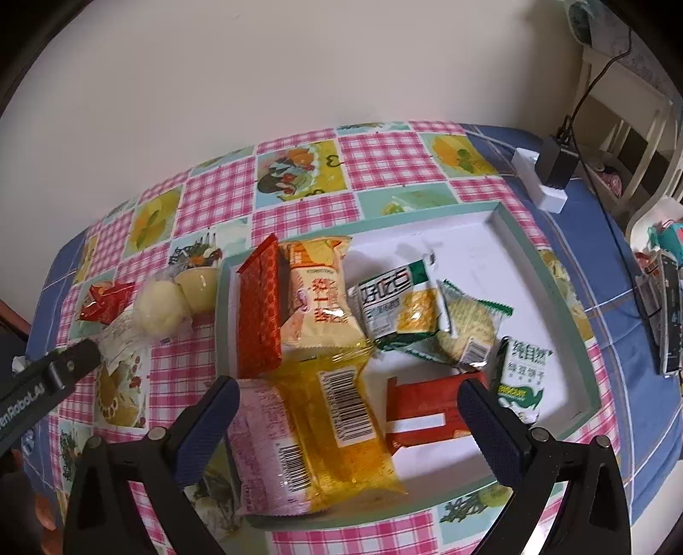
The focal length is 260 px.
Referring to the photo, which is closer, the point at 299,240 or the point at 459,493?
the point at 459,493

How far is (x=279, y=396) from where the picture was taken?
0.17 metres

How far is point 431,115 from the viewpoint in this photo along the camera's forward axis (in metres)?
0.36

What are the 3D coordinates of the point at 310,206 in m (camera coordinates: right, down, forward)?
(-0.041, -0.109, 0.290)

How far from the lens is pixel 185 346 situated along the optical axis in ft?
0.73

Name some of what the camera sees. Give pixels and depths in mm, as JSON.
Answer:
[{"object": "green-edged round biscuit packet", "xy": [468, 327], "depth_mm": 181}, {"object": "white-and-green mung bean cake packet", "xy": [523, 376], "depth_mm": 154}, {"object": "pink packet", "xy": [267, 448], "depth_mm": 140}, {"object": "red carton-like packet", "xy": [427, 410], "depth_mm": 149}, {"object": "green-and-white corn snack packet", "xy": [399, 305], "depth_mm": 177}, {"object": "orange-and-cream cake packet", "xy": [318, 299], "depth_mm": 183}]

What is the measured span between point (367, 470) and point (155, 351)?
9.40 inches

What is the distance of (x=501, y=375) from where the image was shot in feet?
0.52

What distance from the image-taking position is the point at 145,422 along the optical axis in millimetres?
186

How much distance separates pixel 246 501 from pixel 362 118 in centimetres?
49.9

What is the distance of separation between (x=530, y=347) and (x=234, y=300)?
0.26 meters

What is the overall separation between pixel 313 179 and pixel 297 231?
0.09 m

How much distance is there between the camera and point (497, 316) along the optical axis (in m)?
0.18

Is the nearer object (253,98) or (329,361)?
(329,361)

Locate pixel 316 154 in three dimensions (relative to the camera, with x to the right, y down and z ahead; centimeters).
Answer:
(-4.1, -20.6, 33.0)

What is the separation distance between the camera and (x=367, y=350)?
0.19 metres

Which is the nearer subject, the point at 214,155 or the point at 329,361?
the point at 329,361

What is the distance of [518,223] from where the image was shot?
217 millimetres
